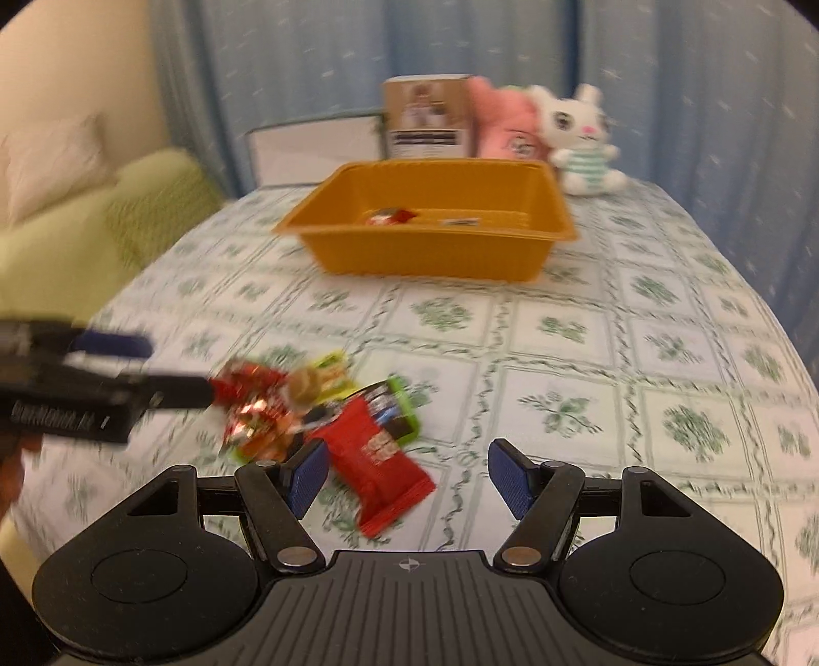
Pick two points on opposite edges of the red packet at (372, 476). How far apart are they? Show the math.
Real size ≈ 6.1 cm
Edge pixels: (328, 424), (403, 513)
Apparent size = √((403 - 328)² + (513 - 424)²) = 116 px
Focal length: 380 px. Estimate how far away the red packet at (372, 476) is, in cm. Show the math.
Depth = focal length × real size / apparent size = 380 × 6.1 / 116 = 20.0 cm
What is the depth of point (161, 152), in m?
1.131
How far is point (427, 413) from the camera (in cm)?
23.8
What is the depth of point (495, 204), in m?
0.452
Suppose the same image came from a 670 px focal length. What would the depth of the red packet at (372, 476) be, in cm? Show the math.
Depth = focal length × real size / apparent size = 670 × 6.1 / 116 = 35.2 cm
